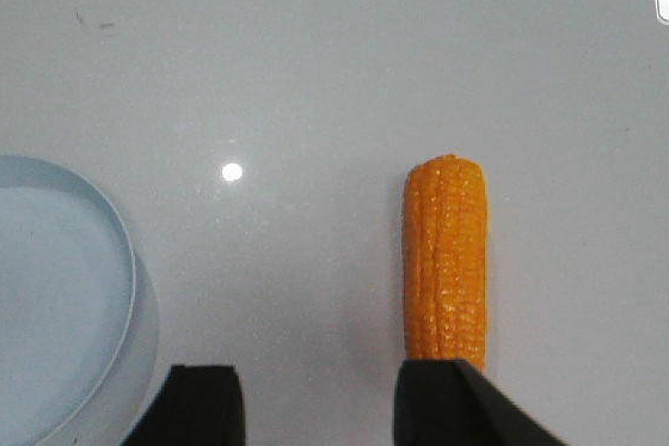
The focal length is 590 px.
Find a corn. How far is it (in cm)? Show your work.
Pixel: (445, 191)
Endpoints: (402, 261), (483, 262)
Size in pixels = √((483 - 402)² + (262 - 261)²) = 81 px
Real size ≈ 4.0 cm
Depth = focal length · real size / size in pixels = 590 · 4.0 / 81 = 29.1 cm
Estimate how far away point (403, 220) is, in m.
0.315
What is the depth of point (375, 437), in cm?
29.6
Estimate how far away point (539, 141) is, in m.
0.357
